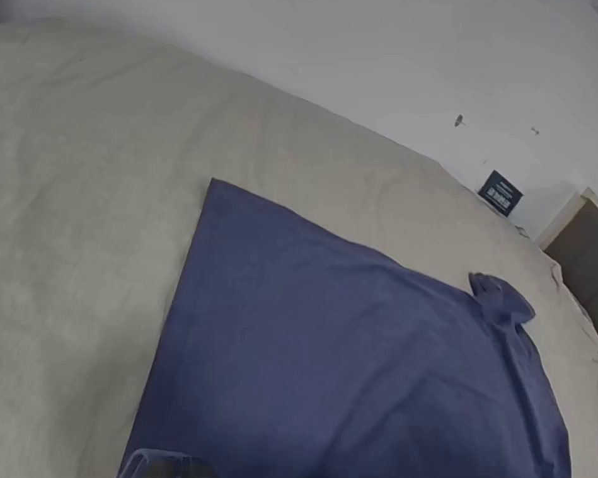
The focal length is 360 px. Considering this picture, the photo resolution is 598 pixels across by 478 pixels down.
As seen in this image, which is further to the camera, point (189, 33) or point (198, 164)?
point (189, 33)

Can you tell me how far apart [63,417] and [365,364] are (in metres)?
0.273

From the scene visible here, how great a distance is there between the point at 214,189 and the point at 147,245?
0.129 metres

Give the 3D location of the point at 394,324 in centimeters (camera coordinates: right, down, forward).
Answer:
(11.3, 9.2, 40.3)

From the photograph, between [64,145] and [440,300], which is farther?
[440,300]

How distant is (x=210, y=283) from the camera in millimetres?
315

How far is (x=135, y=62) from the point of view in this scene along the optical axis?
0.699 metres

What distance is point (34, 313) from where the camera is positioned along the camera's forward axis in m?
0.207

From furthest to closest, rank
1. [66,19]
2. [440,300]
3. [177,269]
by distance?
[66,19]
[440,300]
[177,269]

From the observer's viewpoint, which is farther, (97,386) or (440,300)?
(440,300)

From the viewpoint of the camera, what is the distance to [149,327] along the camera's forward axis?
0.254 meters

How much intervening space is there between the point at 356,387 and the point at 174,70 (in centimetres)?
75.1

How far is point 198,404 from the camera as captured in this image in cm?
23.0

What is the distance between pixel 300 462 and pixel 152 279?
0.196m

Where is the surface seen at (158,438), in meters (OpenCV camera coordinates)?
(-0.087, 0.132, 0.197)

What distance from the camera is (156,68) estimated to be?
2.321 ft

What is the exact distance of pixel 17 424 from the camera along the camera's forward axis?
0.149m

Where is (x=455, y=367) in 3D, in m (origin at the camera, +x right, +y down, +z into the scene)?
(0.207, 0.147, 0.418)

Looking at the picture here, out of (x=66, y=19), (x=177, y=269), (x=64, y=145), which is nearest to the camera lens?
(x=177, y=269)

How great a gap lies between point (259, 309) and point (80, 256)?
0.552ft

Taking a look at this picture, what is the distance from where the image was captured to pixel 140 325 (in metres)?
0.250

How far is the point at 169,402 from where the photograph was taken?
0.719 feet

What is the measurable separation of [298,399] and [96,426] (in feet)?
0.532
